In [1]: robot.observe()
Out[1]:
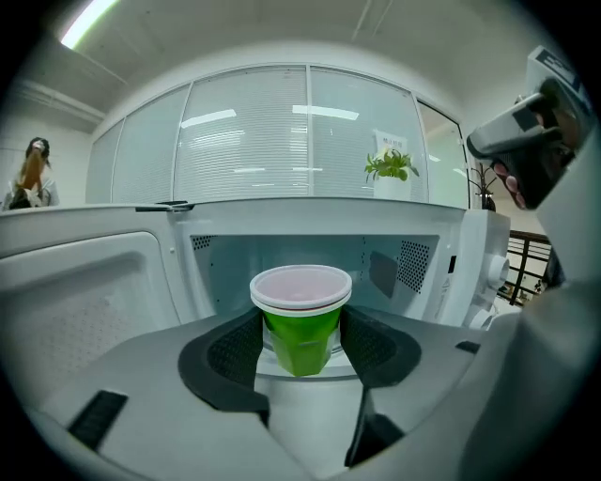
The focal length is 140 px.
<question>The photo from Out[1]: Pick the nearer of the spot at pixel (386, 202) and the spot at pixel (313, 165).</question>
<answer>spot at pixel (386, 202)</answer>
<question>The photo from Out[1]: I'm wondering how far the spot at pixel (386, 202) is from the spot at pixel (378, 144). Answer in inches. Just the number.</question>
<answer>49.8</answer>
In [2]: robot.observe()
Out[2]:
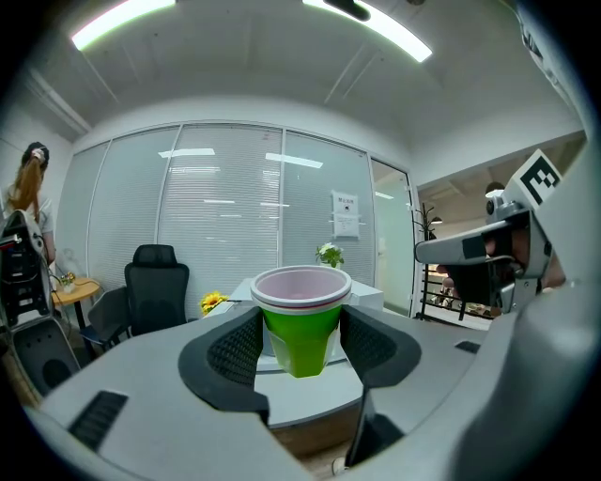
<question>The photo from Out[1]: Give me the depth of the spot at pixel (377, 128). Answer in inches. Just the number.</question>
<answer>37.3</answer>
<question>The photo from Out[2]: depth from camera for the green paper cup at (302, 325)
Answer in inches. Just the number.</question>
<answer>2.8</answer>
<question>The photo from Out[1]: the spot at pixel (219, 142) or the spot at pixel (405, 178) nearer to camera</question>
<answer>spot at pixel (405, 178)</answer>
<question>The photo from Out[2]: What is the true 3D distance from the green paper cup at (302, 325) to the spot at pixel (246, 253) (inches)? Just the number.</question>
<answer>48.1</answer>
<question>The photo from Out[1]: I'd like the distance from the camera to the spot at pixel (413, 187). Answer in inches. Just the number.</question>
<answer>40.7</answer>
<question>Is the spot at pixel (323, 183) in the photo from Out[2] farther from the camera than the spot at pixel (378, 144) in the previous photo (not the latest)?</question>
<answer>yes</answer>
